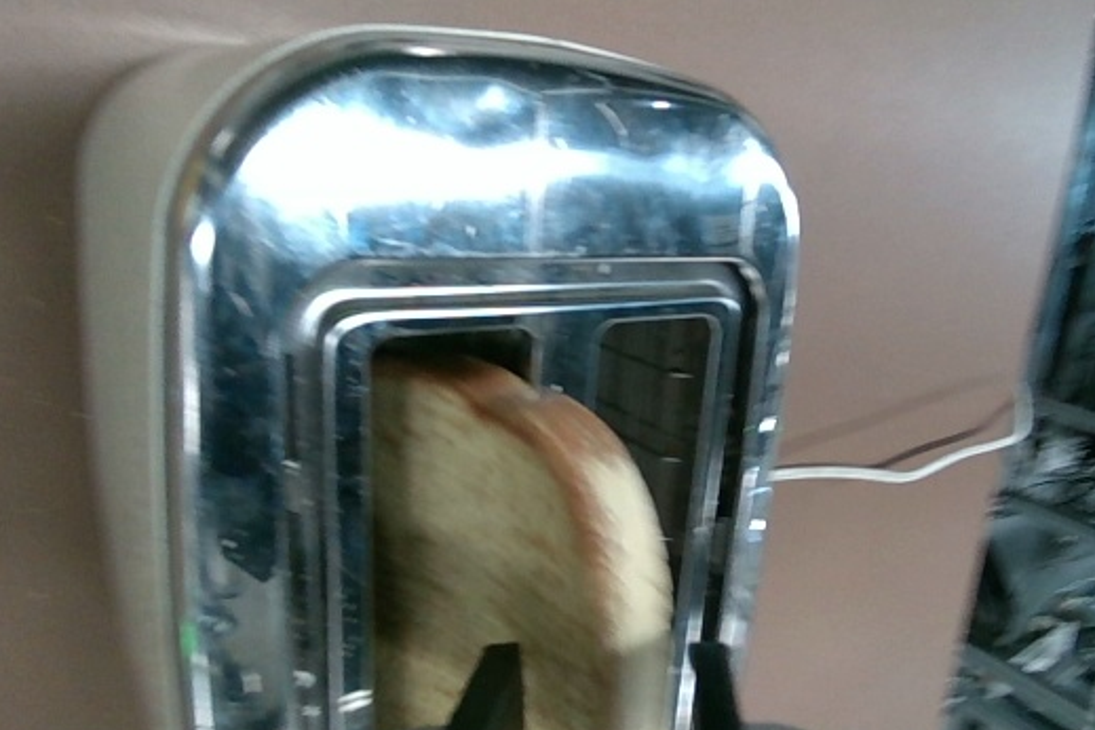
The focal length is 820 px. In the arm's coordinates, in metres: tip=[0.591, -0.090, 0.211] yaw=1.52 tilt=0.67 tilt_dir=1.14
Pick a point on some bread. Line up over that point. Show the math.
Bread: at (517, 532)
Spot straight below the gripper: (607, 686)
Offset right in the image: about -0.008 m
Offset up in the image: about 0.031 m
Image right, in the arm's axes = (cos(yaw), sin(yaw)) = (cos(1.52), sin(1.52)) = (0.051, 0.999)
Image up, in the arm's axes = (-sin(yaw), cos(yaw)) = (-0.999, 0.051)
Move = offset right * image right + offset up * image up = -0.008 * (0.051, 0.999) + 0.031 * (-0.999, 0.051) = (-0.031, -0.006) m
New position = tip + move = (0.591, -0.090) + (-0.031, -0.006) = (0.560, -0.096) m
Distance to move = sqrt((-0.031)^2 + (-0.006)^2) = 0.032 m
Lined up already (within 0.02 m)? 0.032 >= 0.02, so no
